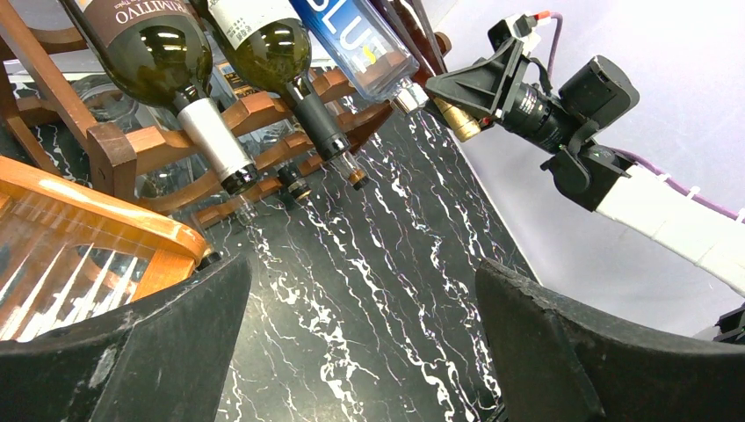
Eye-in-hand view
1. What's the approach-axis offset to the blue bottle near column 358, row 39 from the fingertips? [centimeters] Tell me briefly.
The blue bottle near column 358, row 39: 27.1 cm.
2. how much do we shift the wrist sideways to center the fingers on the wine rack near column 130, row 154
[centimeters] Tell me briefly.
Something like 14.4 cm left.
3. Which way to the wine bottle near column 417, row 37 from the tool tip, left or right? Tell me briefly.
That's right.
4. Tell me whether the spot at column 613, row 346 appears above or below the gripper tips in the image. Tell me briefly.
In the image, the spot at column 613, row 346 is below the gripper tips.
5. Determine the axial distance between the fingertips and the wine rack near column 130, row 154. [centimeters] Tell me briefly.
9.7 cm from the fingertips.
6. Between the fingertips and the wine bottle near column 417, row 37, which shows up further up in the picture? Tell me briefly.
In the picture, the wine bottle near column 417, row 37 appears further up.
